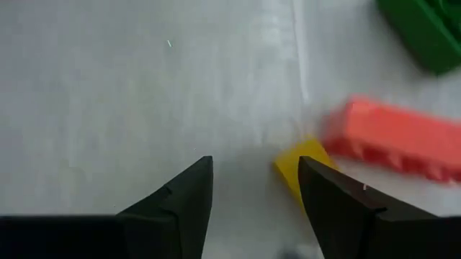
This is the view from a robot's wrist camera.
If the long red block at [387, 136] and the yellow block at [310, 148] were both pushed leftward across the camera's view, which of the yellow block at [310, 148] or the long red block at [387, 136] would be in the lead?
The yellow block.
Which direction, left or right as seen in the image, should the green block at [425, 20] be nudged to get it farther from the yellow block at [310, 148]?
Right.
